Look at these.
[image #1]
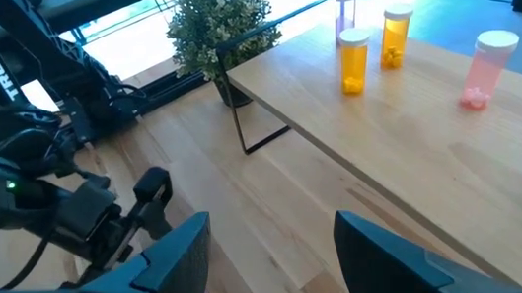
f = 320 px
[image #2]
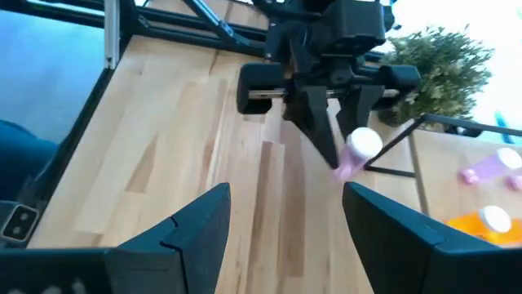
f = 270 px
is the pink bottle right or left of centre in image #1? right
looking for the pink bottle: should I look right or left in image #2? right
